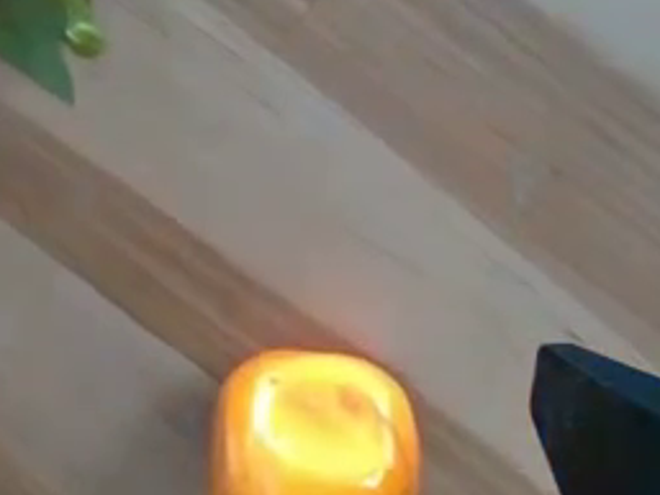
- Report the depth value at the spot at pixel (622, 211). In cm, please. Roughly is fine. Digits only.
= 13
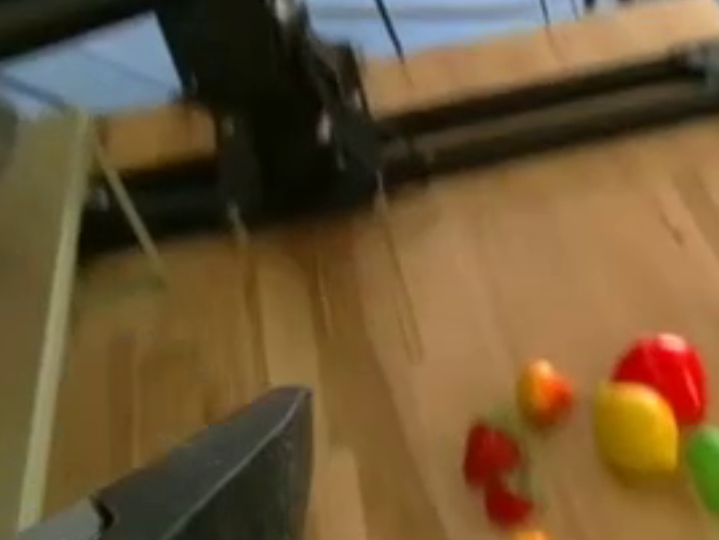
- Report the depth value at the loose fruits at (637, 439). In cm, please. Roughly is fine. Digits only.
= 45
